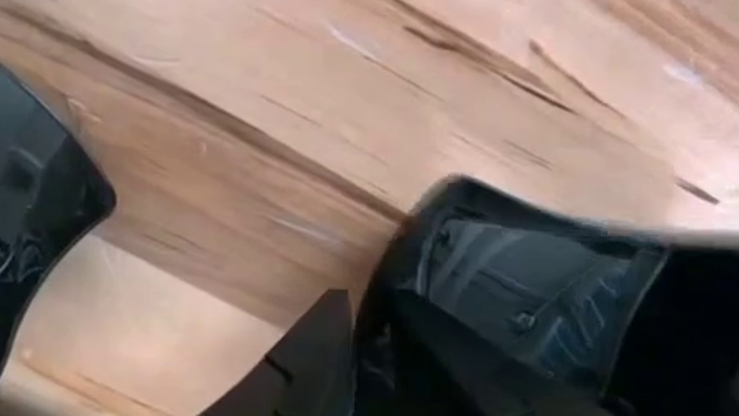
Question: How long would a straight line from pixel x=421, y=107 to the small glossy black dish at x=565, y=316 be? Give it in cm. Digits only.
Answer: 5.7

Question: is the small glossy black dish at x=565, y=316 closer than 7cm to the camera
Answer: No.

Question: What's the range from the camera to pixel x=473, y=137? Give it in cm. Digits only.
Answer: 12.1

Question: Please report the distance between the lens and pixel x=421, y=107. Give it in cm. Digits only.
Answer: 11.8

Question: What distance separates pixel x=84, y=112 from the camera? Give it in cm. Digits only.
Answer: 11.6

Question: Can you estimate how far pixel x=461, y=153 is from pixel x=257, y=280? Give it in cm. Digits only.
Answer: 6.0

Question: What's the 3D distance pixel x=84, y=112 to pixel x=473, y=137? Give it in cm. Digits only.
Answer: 8.7

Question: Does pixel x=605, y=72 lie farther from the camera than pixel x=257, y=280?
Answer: No.

